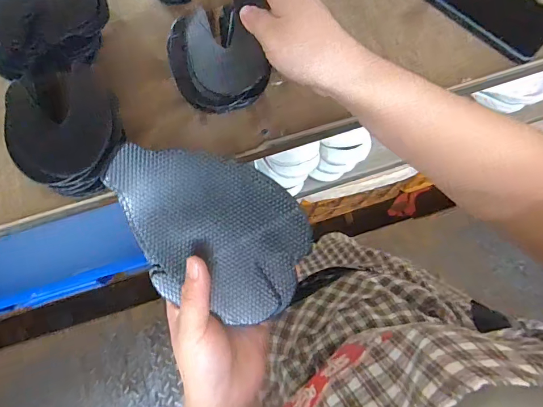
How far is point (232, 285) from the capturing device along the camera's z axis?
29.8cm

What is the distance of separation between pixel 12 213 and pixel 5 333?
1.494 meters

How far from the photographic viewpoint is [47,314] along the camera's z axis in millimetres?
1494

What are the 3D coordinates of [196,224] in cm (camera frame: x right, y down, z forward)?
(-5.9, 1.5, 29.2)

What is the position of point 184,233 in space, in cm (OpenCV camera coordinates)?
(-6.7, 2.2, 29.0)

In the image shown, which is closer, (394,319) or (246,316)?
(246,316)

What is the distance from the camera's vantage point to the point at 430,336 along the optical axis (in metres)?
0.236

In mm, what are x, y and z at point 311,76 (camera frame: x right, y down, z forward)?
(27, -94, 287)

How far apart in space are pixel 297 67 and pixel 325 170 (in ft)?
1.504

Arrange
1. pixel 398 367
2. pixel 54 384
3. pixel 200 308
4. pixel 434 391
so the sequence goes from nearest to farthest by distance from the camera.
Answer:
pixel 434 391
pixel 398 367
pixel 200 308
pixel 54 384

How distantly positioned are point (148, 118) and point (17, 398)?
1.338 metres

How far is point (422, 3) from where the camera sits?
442 millimetres

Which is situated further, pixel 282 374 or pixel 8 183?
pixel 282 374

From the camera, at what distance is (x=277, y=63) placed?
0.976ft

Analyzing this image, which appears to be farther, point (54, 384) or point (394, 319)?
point (54, 384)

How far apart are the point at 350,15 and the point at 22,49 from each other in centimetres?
34.0

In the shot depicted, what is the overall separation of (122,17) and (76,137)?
0.164 metres

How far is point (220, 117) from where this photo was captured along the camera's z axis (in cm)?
37.9

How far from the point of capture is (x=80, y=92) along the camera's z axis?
0.320 metres

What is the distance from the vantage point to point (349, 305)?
42.9 cm

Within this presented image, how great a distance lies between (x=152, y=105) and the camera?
368 mm

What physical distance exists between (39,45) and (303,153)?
1.340 ft

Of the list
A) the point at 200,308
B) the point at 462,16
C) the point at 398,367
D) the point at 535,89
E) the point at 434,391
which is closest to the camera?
the point at 434,391
